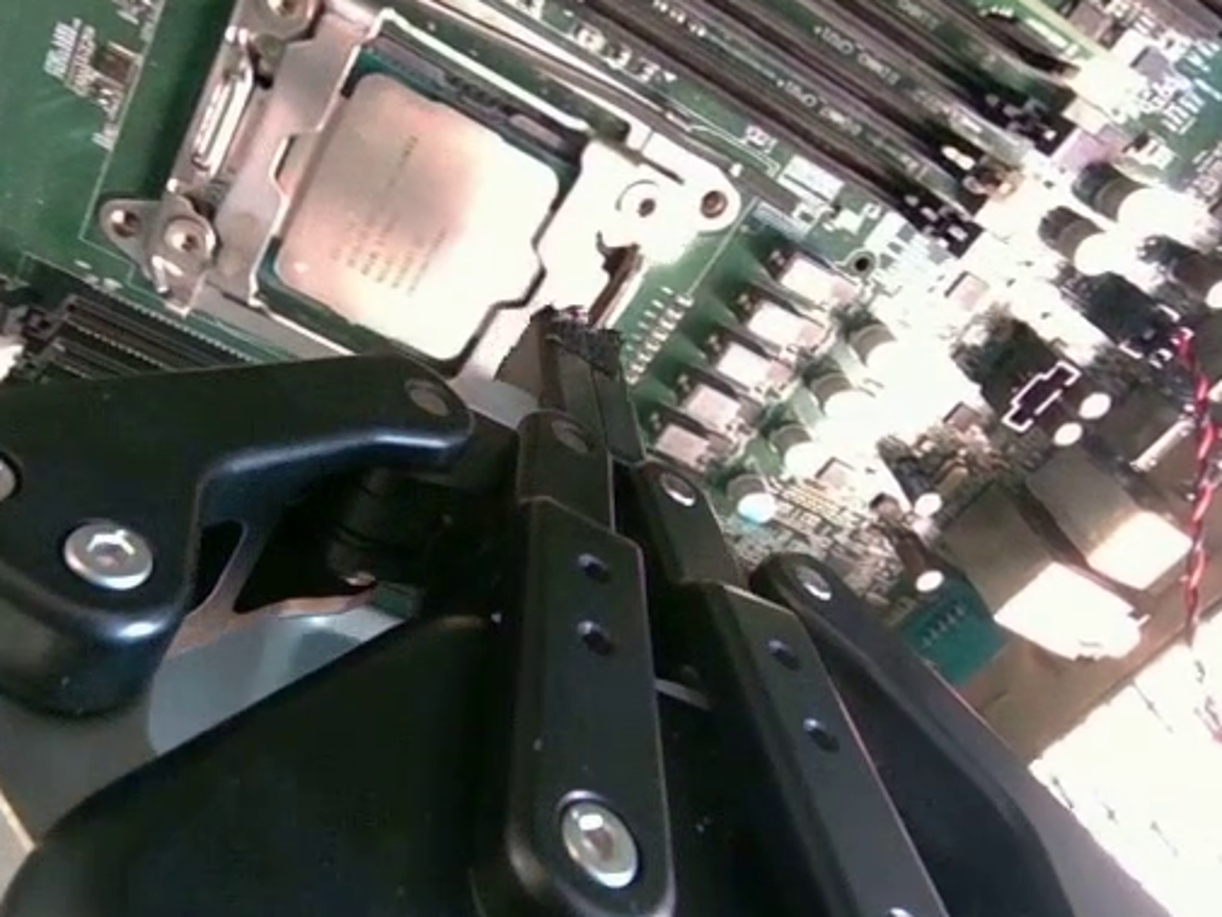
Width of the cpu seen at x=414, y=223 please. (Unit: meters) Around 0.045 meters.
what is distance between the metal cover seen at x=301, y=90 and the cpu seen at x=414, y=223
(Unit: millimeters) Around 29 millimeters.
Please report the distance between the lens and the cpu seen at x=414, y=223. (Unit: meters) Around 0.170 meters.
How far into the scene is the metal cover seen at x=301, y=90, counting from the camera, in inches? Around 6.3 inches.
